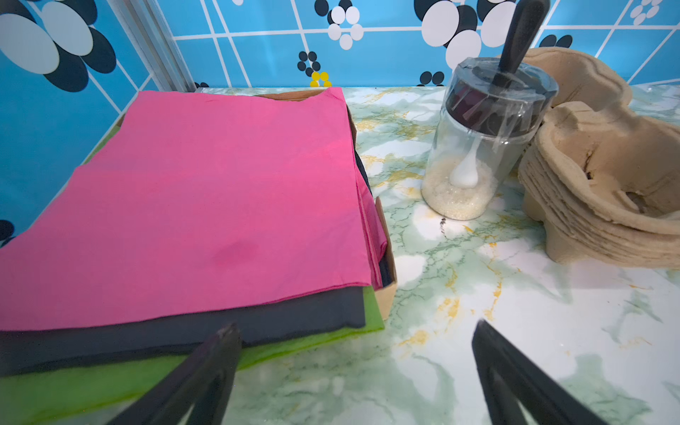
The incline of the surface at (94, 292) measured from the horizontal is 9 deg.
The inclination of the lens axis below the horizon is 52 deg.
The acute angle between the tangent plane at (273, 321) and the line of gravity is 75 deg.
